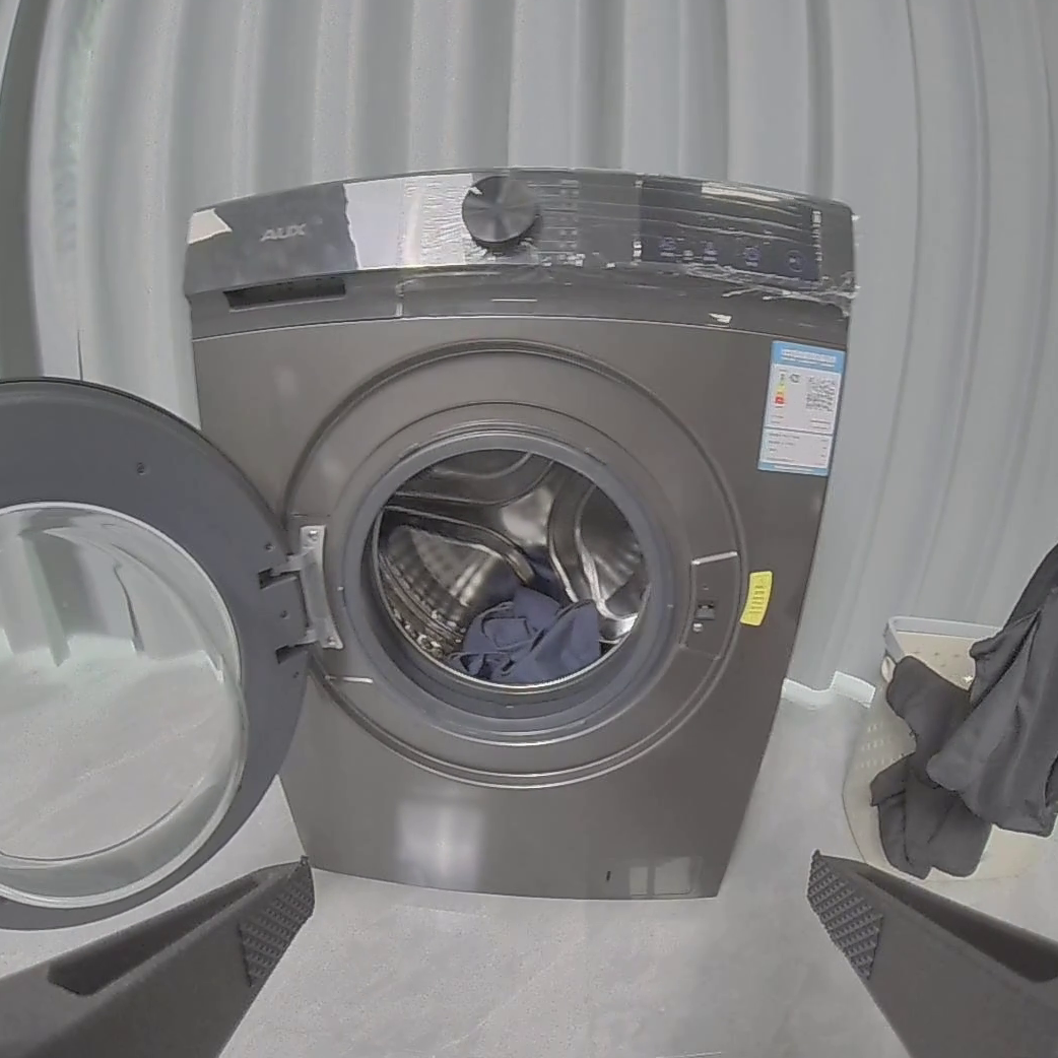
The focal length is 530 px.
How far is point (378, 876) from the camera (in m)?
0.688
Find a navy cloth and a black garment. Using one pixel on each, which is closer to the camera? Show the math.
Navy cloth: at (533, 638), depth ≈ 69.3 cm
Black garment: at (980, 751), depth ≈ 35.7 cm
Comparison: 35.7 < 69.3
Closer: black garment
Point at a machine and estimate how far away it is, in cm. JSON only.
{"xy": [66, 621], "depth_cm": 30.6}
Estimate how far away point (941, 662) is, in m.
0.775
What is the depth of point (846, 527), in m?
1.038
